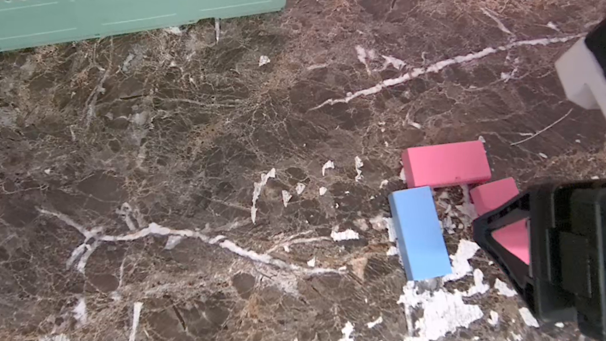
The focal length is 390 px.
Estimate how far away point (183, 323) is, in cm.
26.7
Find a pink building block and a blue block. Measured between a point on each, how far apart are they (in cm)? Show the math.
Pink building block: pixel (487, 197), depth: about 28.5 cm
Blue block: pixel (425, 259), depth: about 26.9 cm
Offset across the image: about 6.5 cm
Depth offset = 28.5 - 26.9 = 1.6 cm
Straight-line distance = sqrt(offset across the image^2 + depth offset^2) = sqrt(6.5^2 + 1.6^2) = 6.7 cm
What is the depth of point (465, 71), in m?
0.33
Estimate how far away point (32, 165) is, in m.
0.29
